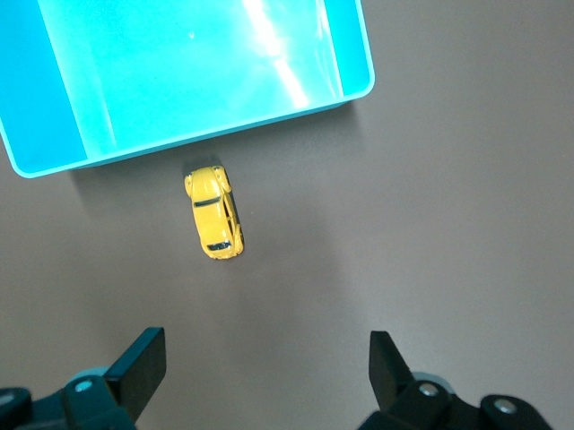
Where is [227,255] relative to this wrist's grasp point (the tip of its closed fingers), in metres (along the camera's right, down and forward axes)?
(-0.061, -0.020, 0.231)

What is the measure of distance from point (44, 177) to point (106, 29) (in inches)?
7.19

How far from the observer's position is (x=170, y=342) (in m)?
0.431

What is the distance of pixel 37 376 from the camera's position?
0.438 metres

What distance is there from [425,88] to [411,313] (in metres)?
0.264

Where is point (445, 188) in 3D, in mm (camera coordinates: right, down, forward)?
(180, -35, 401)

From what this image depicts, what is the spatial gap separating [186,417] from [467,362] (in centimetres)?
36.6

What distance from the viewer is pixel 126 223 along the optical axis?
0.409 m

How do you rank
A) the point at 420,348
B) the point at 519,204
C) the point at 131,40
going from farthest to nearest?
1. the point at 420,348
2. the point at 519,204
3. the point at 131,40

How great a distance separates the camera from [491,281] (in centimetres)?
41.7

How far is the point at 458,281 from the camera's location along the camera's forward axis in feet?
1.368

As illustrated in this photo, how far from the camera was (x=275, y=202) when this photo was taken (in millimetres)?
405

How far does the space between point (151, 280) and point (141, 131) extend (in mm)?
177

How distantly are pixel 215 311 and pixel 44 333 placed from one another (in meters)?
0.218

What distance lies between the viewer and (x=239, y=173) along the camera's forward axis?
0.400 m

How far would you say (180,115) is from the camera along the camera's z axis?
389 millimetres

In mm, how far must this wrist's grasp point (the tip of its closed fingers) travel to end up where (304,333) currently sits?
277

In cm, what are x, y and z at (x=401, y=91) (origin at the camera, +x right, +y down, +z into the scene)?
(12.4, -14.1, 38.5)

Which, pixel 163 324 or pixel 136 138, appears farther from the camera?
pixel 163 324

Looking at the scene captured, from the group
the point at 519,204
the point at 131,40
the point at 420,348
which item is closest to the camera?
the point at 131,40

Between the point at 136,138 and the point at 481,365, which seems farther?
the point at 481,365

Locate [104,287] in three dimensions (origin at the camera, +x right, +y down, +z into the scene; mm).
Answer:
(-226, 83, 421)

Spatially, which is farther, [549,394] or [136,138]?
[549,394]

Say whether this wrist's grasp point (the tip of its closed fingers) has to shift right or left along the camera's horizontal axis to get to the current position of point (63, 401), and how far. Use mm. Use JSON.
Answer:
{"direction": "left", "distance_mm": 55}

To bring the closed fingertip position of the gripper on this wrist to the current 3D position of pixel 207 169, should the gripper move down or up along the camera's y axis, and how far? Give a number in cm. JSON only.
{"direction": "up", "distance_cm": 11.7}

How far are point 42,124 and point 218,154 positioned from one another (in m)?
0.173

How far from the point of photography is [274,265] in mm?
416
